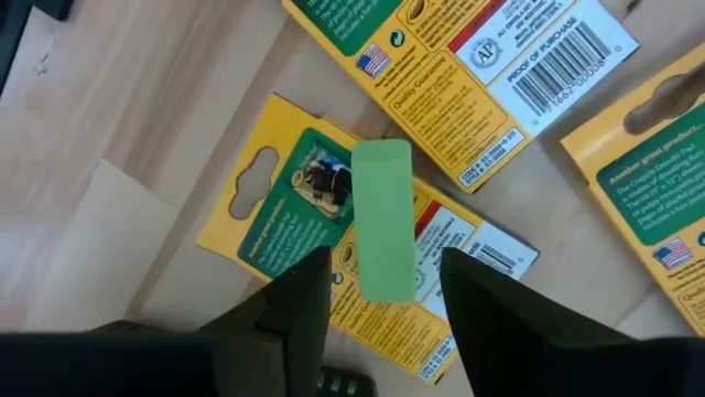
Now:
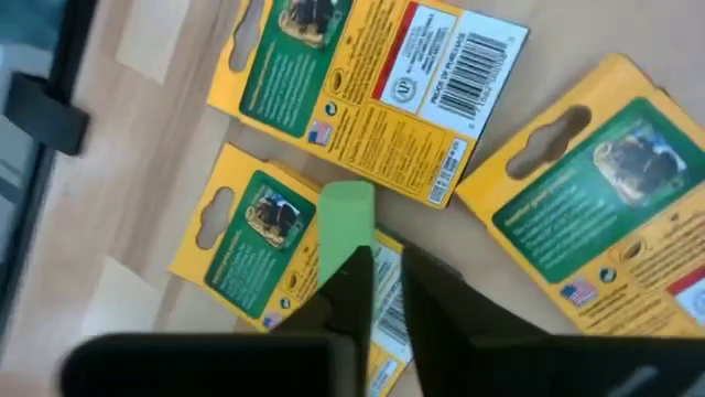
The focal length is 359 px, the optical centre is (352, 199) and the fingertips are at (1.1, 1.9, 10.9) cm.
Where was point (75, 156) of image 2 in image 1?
[61, 21]
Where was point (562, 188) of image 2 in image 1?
[679, 146]
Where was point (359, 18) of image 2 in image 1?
out of view
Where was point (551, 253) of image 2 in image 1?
[652, 214]
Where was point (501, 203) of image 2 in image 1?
[610, 159]
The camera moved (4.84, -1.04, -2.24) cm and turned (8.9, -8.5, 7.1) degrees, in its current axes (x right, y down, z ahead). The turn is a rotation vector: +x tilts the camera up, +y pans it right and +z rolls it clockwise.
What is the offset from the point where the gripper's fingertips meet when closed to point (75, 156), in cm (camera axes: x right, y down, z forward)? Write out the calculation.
In image 1: (61, 21)
Lens distortion: small
Corrected for the turn = (61, 21) rotated by (-8.9, 8.5, -7.1) degrees = (139, 128)
Parallax in x = 139 - 75 = 64 px
Pixels from centre = 139 - 352 = -213 px
Depth = (focal length · move right - pixels from centre · move ahead) / parallax = (359 · 4.84 - (-213) · (-2.24)) / 64 = (1737.56 - 477.12) / 64 = 1260.44 / 64 = 19.7 cm
Right of the camera ≈ -15.4 cm
Down from the camera ≈ -2.4 cm
Offset = (right, down, depth) - fingertips = (-15.4, -2.4, 19.7) - (1.1, 1.9, 10.9) = (-16.5, -4.3, 8.8) cm
Would the fingertips close on that exact spot? no
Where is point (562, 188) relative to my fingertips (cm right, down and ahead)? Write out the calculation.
In image 1: (679, 146)
Lens distortion: small
Corrected for the turn = (679, 146) rotated by (-8.9, 8.5, -7.1) degrees = (776, 149)
Parallax in x = 776 - 562 = 214 px
Pixels from centre = 776 - 352 = 424 px
Depth = (focal length · move right - pixels from centre · move ahead) / parallax = (359 · 4.84 - 424 · (-2.24)) / 214 = (1737.56 - (-949.76)) / 214 = 2687.32 / 214 = 12.6 cm
Right of the camera = (x - centre x) · depth / focal length = (562 - 352) · 12.6 / 359 = 7.4 cm
Down from the camera = (y - centre y) · depth / focal length = (188 - 199) · 12.6 / 359 = -0.4 cm
Offset = (right, down, depth) - fingertips = (7.4, -0.4, 12.6) - (1.1, 1.9, 10.9) = (6.3, -2.3, 1.7) cm
Would the fingertips close on that exact spot? no
